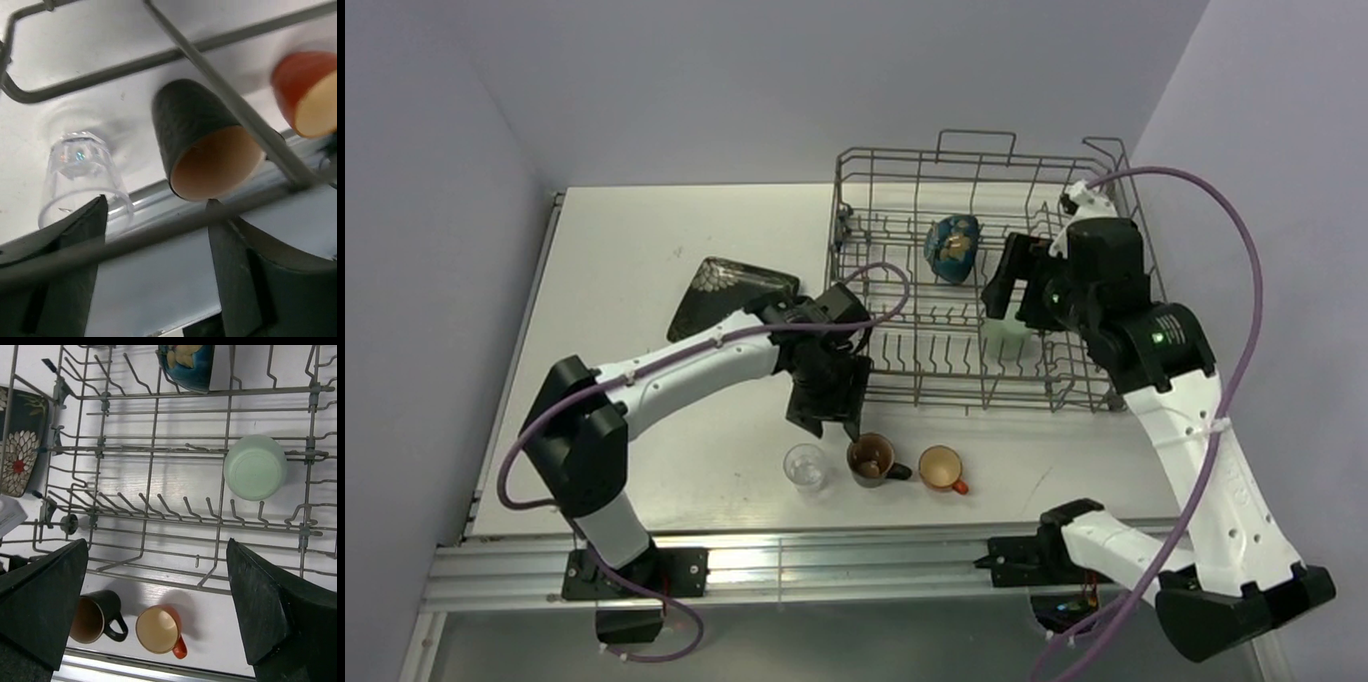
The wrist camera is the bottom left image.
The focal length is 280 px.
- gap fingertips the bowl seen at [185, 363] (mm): 266
